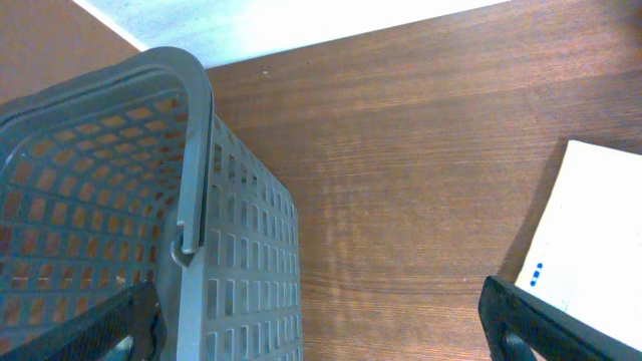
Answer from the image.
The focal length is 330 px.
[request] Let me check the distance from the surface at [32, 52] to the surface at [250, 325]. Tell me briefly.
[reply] approx 0.515 meters
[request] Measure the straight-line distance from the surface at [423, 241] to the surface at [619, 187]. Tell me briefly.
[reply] roughly 0.225 meters
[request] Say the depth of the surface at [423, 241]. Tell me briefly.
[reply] About 0.423 meters from the camera.
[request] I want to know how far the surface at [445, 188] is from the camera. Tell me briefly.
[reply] The surface at [445, 188] sits about 0.434 meters away.
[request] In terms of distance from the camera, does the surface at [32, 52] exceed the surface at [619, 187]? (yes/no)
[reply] Yes.
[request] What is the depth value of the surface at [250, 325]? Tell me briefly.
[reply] I'd estimate 0.279 meters.
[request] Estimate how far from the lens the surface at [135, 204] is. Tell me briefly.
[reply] It's about 0.497 meters away.
